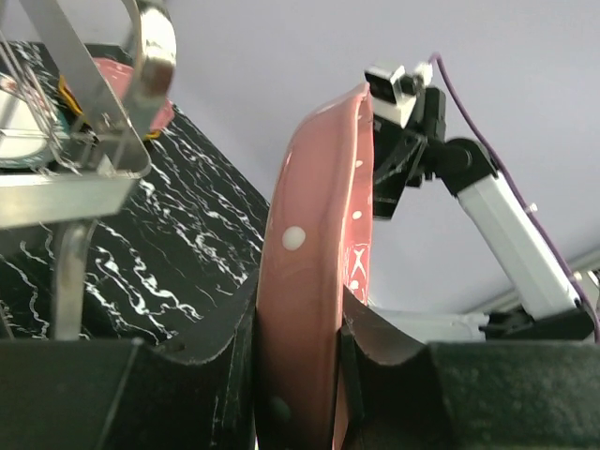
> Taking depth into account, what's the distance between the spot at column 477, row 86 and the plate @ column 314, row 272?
about 72.3 centimeters
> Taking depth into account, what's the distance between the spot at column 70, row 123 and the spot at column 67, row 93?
about 5.6 centimeters
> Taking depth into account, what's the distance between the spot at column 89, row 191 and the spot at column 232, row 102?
about 76.0 centimeters
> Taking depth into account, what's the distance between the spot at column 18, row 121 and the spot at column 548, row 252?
about 77.6 centimeters
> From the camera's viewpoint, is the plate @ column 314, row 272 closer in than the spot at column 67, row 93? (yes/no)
yes
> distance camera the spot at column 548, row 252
about 43.8 centimeters
